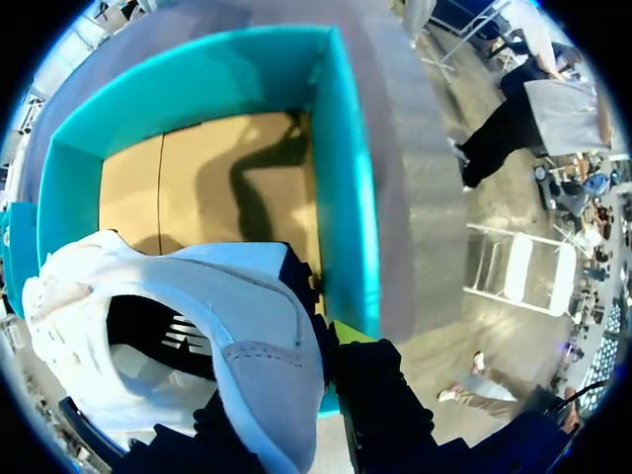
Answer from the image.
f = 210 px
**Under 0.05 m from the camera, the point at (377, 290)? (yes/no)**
No.

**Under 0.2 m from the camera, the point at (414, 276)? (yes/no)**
No.

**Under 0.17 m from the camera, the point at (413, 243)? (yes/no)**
No.

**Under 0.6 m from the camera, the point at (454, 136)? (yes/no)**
No.

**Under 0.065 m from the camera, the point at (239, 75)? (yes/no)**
No.

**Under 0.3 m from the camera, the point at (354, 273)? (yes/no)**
Yes.

